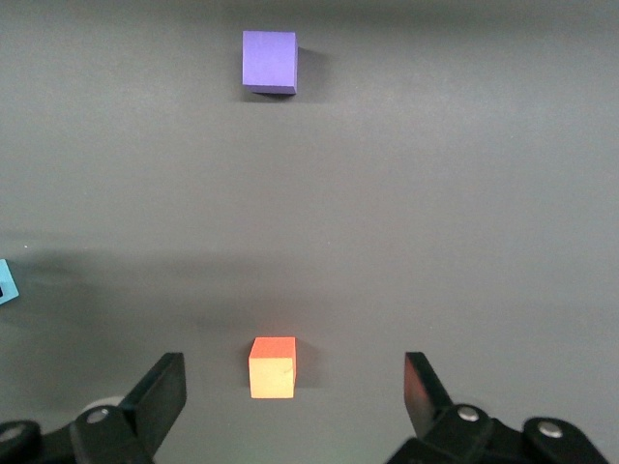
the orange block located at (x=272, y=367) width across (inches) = 2.6
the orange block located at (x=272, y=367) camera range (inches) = 20.3
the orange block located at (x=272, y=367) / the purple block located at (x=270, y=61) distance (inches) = 15.5
